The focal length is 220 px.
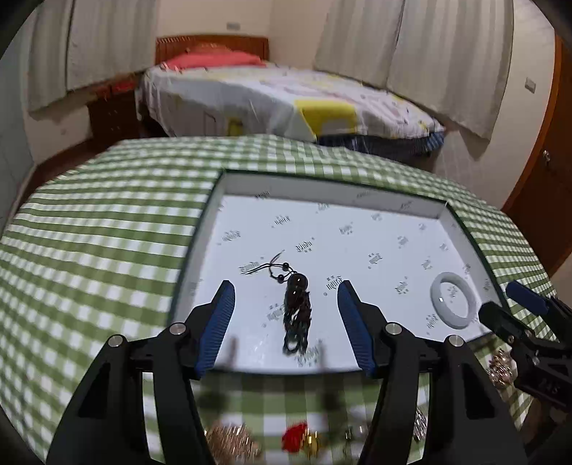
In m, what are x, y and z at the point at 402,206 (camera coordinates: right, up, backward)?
(0.165, 0.037, -0.286)

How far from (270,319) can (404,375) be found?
0.411 ft

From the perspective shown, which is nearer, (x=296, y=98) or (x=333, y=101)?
(x=296, y=98)

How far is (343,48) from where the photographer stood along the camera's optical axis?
140.3cm

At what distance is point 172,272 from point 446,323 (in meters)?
0.270

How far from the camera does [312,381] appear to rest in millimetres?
132

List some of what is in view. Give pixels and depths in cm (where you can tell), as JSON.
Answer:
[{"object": "bench", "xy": [106, 221], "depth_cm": 20.8}, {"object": "shallow white tray", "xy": [359, 184], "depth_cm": 26.9}, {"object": "dark beaded necklace", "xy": [297, 311]}]

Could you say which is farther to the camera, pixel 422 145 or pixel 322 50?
pixel 322 50

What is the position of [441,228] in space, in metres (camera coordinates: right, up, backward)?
(0.236, 0.005, -0.281)

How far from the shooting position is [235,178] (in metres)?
0.256

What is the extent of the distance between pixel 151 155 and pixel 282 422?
1.332 feet

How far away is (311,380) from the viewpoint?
133mm

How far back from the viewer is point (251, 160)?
33.5 centimetres

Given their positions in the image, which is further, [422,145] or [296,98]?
[422,145]

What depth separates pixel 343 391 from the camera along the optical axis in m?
0.127

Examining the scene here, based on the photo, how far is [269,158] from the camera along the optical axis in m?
0.346

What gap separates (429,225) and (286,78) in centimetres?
92.2

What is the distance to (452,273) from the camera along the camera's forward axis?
208mm
